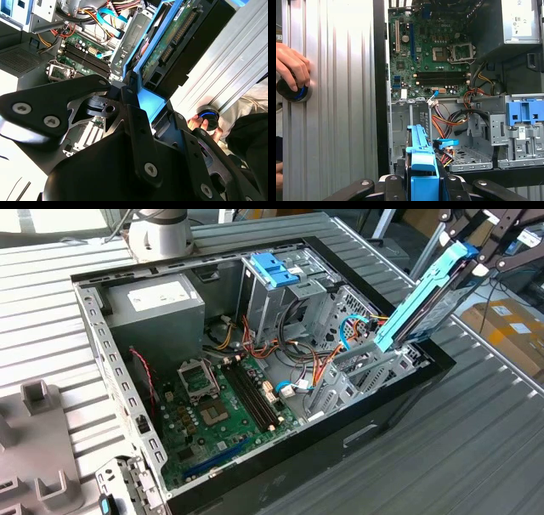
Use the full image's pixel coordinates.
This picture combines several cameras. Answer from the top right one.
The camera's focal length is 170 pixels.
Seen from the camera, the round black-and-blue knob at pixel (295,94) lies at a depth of 41 cm.
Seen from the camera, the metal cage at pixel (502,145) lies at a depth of 32 cm.
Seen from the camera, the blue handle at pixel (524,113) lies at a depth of 32 cm.
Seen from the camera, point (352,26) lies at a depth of 47 cm.
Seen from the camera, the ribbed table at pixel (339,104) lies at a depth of 46 cm.
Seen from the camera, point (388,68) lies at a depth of 30 cm.
